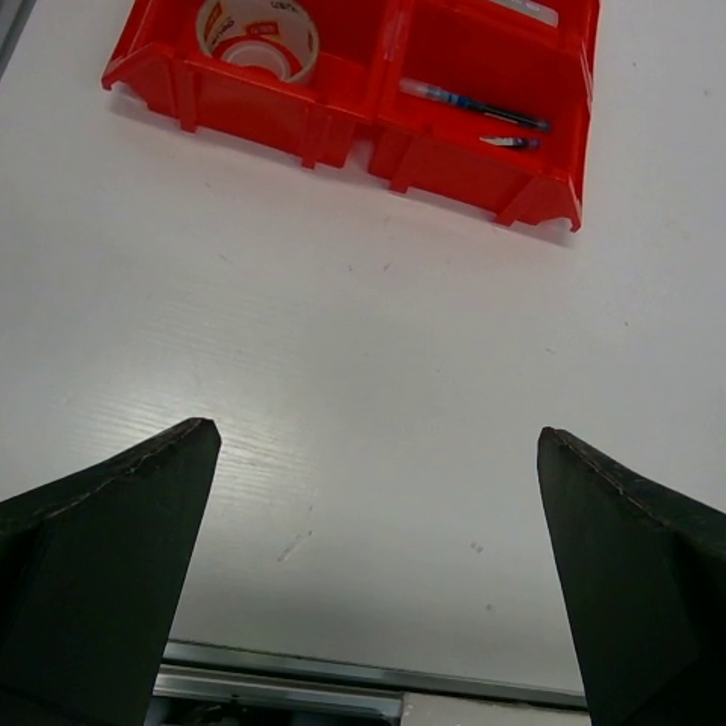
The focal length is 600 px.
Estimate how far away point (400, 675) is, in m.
0.38
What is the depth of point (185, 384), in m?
0.39
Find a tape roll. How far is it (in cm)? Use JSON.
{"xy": [251, 34], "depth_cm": 44.6}
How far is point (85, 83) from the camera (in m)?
0.42
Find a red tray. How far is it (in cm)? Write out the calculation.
Pixel: (477, 49)
Edges: (103, 82), (589, 115)
Size in the image = sqrt((589 - 103)**2 + (115 - 82)**2) = 487 px
Real size ~ 35.8 cm
Depth = focal length * real size / size in the image = 600 * 35.8 / 487 = 44.1 cm
